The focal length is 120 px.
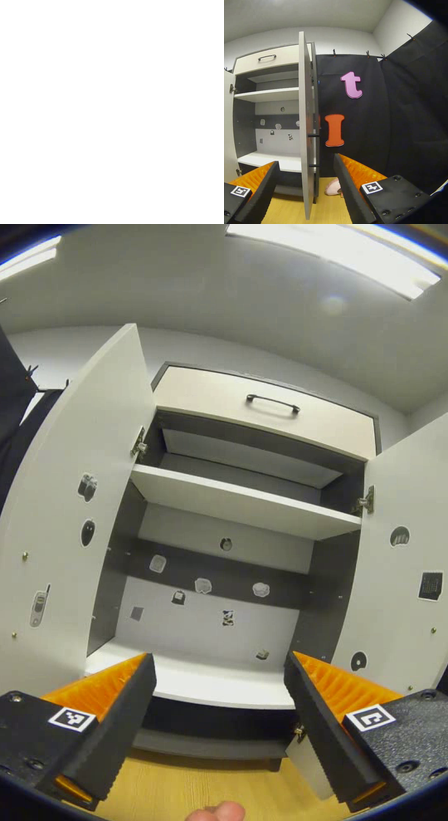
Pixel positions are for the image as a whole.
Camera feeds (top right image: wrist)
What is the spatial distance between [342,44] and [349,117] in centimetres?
104.4

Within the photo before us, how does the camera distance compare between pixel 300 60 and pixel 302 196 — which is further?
pixel 302 196

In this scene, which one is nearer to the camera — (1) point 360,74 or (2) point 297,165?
(2) point 297,165

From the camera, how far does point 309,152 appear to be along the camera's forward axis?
0.26 metres

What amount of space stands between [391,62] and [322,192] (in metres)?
1.29

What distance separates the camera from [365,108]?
33.70 inches

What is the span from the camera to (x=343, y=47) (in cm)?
119.5

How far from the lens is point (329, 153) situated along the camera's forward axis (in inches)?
30.73

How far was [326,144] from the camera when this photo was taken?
2.574ft

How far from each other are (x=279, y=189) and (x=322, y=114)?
0.66 metres

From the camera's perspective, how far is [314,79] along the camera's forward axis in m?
0.45

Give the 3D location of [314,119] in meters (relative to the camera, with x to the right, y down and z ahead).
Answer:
(-0.085, 0.033, 0.448)

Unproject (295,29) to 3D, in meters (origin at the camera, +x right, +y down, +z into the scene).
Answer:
(-0.524, -1.533, 1.327)

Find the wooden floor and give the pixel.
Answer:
[290, 216]

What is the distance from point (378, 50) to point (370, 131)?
119.0 cm

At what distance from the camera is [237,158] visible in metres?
0.40

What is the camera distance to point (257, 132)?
2.052 feet

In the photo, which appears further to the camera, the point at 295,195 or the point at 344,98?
the point at 344,98
